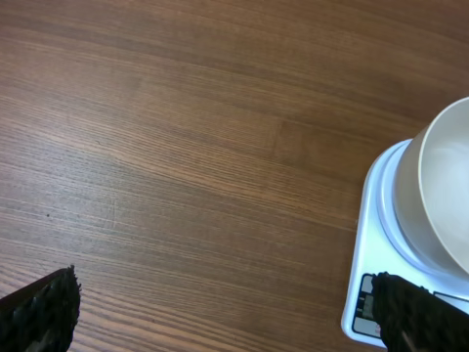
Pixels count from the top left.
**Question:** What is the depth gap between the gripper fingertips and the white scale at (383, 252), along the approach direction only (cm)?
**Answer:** Around 17.3 cm to go.

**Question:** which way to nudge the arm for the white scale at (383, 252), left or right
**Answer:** I'm going with right.

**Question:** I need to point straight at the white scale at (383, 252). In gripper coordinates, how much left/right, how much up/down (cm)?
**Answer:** Go 14.7 cm right and 12.9 cm down.

